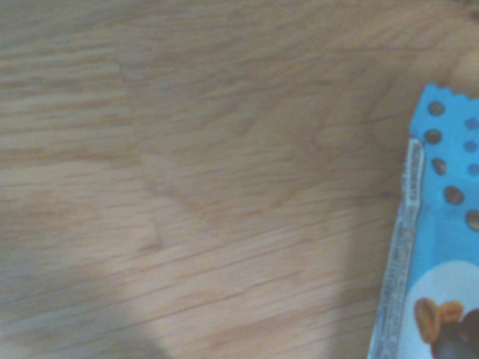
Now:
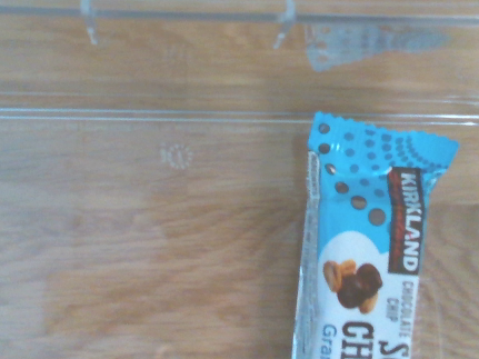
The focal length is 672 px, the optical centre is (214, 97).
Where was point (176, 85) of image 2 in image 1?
out of view
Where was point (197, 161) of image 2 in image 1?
out of view
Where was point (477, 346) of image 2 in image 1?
out of view
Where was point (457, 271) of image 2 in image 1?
out of view
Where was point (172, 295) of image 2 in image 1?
out of view
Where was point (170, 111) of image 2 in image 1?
out of view
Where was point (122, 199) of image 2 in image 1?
out of view
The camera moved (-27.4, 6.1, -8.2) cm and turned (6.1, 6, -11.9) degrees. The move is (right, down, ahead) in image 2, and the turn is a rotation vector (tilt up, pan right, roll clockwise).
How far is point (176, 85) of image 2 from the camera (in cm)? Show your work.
Match in image 1: out of view, so can't triangulate
Depth ≈ 20.3 cm
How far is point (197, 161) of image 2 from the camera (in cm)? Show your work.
Match in image 1: out of view, so can't triangulate
Depth ≈ 20.2 cm
